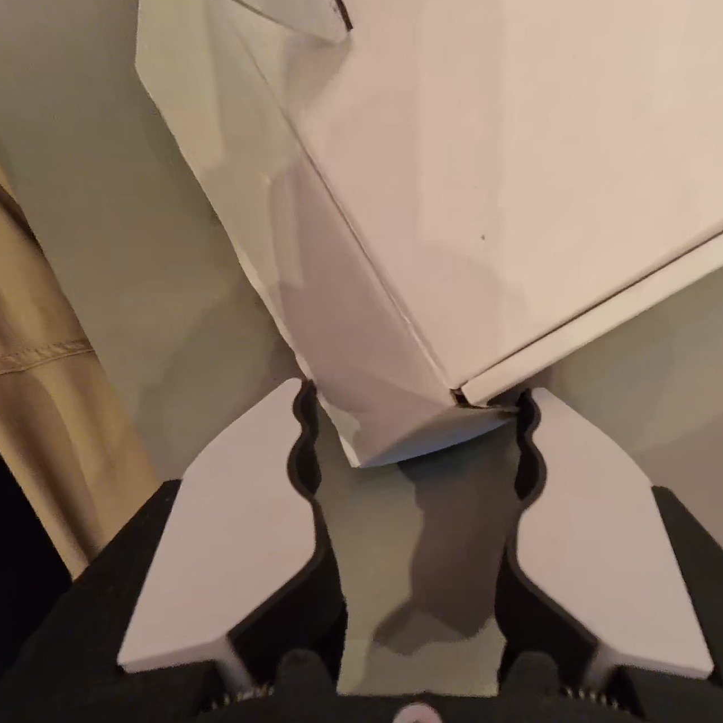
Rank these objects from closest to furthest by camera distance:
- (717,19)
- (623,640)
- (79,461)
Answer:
1. (623,640)
2. (717,19)
3. (79,461)

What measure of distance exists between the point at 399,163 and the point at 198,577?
3.63 inches

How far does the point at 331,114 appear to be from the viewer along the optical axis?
115 mm

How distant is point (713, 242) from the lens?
8.1cm

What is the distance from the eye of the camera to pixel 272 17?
0.340ft

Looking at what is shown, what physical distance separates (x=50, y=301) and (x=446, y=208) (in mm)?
235

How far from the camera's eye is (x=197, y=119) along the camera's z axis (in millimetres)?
150

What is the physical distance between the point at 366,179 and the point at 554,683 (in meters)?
0.104

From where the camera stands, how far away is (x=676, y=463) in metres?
0.125

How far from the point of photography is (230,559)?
72 millimetres

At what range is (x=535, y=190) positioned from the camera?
9.5cm

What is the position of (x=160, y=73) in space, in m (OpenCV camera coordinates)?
(-0.059, -0.085, 0.160)

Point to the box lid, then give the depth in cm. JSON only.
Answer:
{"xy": [606, 117], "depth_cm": 9.1}

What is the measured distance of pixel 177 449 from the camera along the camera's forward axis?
0.194m

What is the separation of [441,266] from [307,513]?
0.060m

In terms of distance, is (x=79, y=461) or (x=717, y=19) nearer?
(x=717, y=19)

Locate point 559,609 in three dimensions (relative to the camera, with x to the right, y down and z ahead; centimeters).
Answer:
(2.9, 3.6, 5.9)
